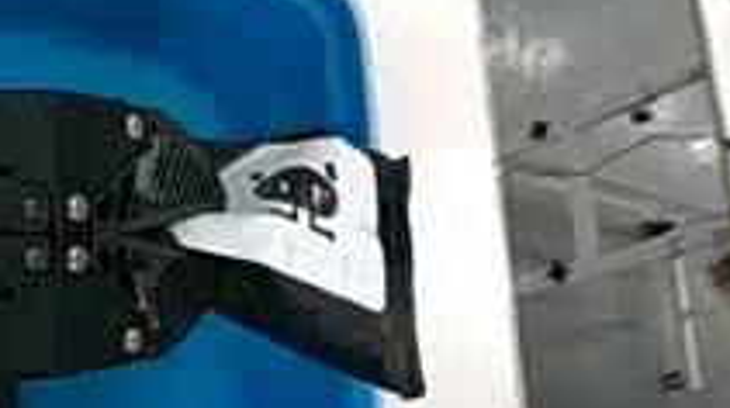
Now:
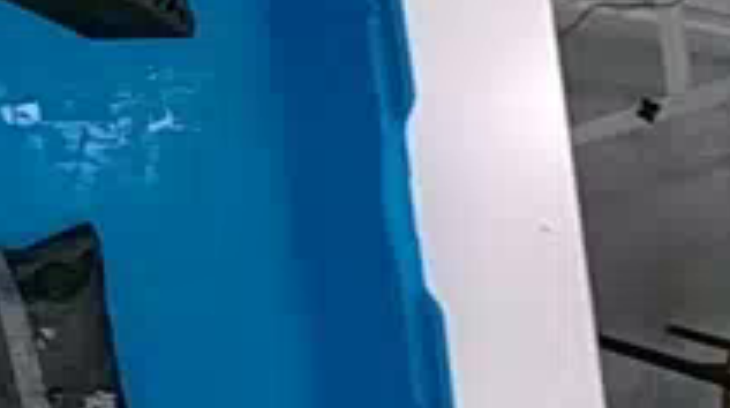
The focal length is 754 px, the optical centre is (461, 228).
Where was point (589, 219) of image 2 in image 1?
hidden
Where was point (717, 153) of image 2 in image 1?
[615, 319]
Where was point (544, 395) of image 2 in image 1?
out of view
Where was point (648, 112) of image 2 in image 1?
[559, 274]
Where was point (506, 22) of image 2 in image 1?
[454, 175]
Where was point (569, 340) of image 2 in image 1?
out of view
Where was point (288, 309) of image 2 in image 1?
out of view
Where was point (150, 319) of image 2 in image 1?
out of view
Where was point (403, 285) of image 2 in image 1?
out of view
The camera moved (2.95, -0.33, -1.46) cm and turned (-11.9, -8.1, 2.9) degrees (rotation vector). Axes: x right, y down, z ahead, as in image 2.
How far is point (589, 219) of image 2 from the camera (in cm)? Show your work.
Match in image 1: hidden, so can't triangulate
Estimated depth ≈ 165.3 cm
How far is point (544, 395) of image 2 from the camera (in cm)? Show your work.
Match in image 1: out of view, so can't triangulate
Estimated depth ≈ 45.6 cm
